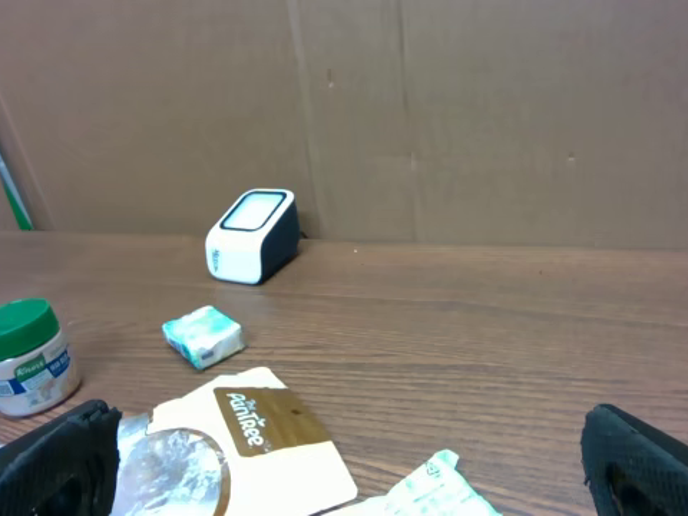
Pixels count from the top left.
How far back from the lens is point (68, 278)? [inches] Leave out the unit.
27.5
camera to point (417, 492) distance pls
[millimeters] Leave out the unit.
268
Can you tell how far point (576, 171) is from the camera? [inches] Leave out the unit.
20.9
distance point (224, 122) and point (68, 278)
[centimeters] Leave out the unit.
32.6
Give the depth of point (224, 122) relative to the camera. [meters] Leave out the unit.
0.699
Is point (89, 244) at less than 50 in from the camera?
yes
